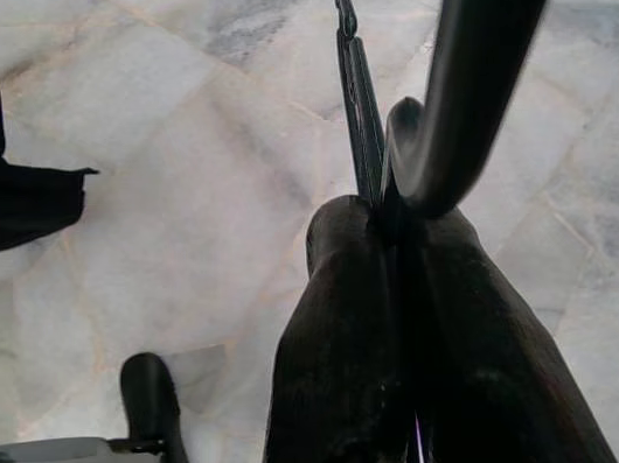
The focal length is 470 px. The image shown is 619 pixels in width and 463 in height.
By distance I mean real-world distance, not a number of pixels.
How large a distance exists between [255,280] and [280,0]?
43.5 centimetres

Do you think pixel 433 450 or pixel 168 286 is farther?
pixel 168 286

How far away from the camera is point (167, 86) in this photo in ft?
2.336

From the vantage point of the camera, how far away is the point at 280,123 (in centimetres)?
69.4

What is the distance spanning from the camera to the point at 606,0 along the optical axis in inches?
27.95

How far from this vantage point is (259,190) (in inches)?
26.69

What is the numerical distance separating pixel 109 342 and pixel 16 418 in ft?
0.516

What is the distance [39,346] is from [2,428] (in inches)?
4.51

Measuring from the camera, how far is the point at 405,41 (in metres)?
0.707

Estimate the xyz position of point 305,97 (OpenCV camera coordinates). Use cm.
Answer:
(-0.6, -20.0, 69.9)

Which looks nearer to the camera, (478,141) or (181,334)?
(478,141)

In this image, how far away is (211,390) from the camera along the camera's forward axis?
637mm

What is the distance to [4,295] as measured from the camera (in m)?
0.668

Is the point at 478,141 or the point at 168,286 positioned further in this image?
the point at 168,286

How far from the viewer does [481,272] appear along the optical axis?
6.5 cm

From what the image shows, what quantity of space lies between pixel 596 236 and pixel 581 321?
0.123 metres

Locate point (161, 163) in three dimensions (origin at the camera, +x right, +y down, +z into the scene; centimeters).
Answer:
(-21.7, -10.0, 69.1)
